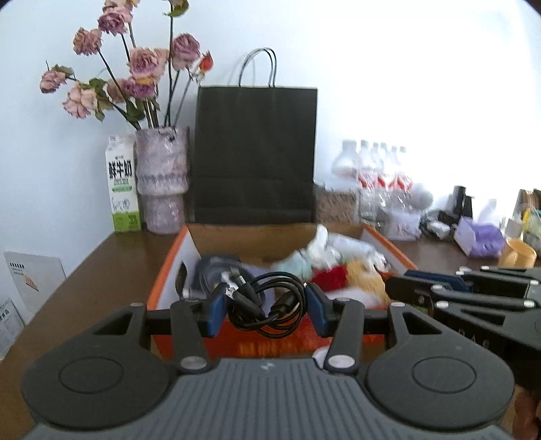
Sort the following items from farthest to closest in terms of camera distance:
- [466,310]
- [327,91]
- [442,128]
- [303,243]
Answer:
[442,128] → [327,91] → [303,243] → [466,310]

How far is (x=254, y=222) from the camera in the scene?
0.55 metres

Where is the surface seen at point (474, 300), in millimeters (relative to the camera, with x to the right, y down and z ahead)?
(110, 39, 97)

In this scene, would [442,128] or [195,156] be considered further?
[442,128]

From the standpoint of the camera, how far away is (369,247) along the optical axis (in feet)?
1.22

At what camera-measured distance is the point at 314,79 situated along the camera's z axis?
1.793 feet

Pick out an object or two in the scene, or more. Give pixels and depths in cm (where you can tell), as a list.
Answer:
- orange-and-white cardboard box (169, 270): 29.2 cm
- coiled black USB cable (282, 306)
- milk carton (122, 183): 51.4 cm
- black paper bag (253, 152): 50.7 cm

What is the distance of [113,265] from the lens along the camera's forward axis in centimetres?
40.9

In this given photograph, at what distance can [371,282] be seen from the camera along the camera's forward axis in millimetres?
295

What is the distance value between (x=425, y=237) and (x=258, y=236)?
463 millimetres

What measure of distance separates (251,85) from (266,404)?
63.2 cm

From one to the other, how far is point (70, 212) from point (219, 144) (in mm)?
557

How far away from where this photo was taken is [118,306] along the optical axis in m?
0.31

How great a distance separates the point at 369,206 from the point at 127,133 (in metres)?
0.61

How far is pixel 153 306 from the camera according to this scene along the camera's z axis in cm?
22.1

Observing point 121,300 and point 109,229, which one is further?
point 109,229

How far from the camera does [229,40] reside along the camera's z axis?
0.49 meters

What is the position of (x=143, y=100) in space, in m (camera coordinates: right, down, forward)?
(-0.246, -0.250, 0.411)
